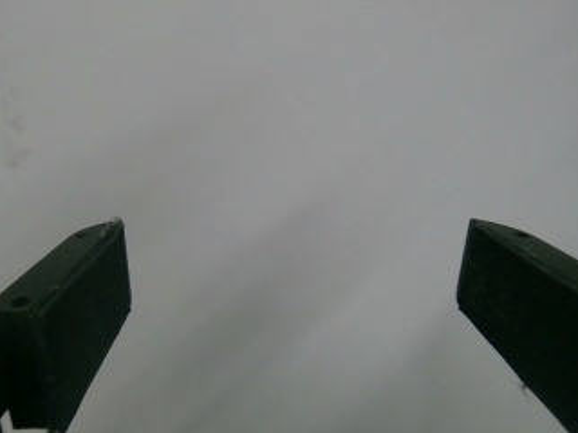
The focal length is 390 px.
A string stretched from pixel (273, 320) to pixel (291, 336) would measure 0.009 m.
A string stretched from pixel (42, 305) to pixel (109, 20) would measure 0.225 m.
A string stretched from pixel (223, 27) to pixel (210, 403) would measure 0.201 m.
When pixel (223, 27) and pixel (273, 320) are compared by camera distance, the farther is pixel (223, 27).
Pixel (42, 305) is at a depth of 0.060 m.
The estimated depth of pixel (109, 20) from the camera is 0.228 m.
